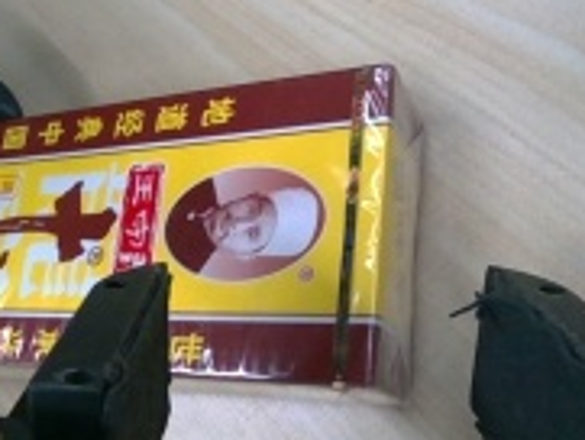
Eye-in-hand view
Please tell me the depth of the spot at [46, 270] as seen from the camera. (in inches) Tell me briefly. I'd estimate 5.8 inches.
From this vantage point, how far off is the spot at [531, 428] in inches? Tell me briefly. It's roughly 3.3 inches from the lens.
How much distance separates the camera from the spot at [441, 376] in inches? Tell me briefly. Somewhere near 5.3 inches.
What is the distance between the camera and the spot at [470, 415] in inches? Tell me briefly. 5.1 inches or so.
